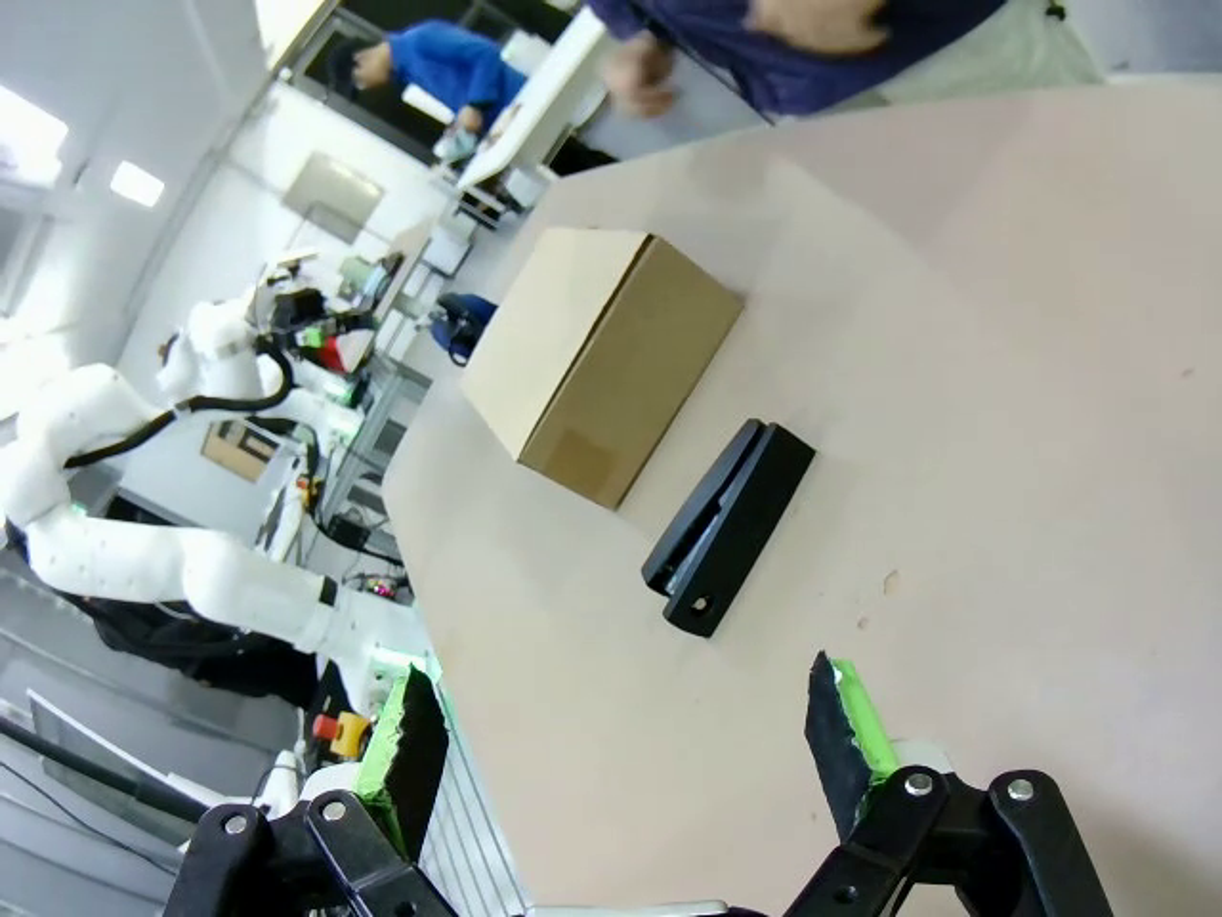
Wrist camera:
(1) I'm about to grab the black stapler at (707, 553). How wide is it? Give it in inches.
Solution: 2.0
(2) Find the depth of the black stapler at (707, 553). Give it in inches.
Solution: 14.3
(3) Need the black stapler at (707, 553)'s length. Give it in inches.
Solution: 4.7
